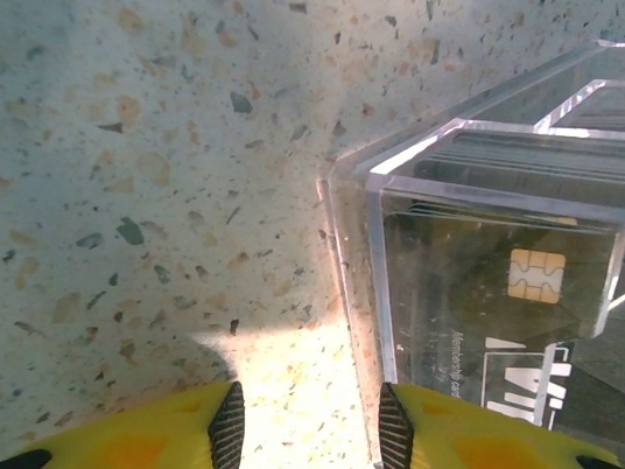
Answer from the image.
### I want the one farther from the camera, point column 591, row 266 or point column 267, row 408.
point column 267, row 408

### I want the one farther from the camera, point column 61, row 81 or point column 430, row 83.
point column 430, row 83

### Estimate how far from the lens point column 296, row 32 is. Use mm.
roughly 73 mm

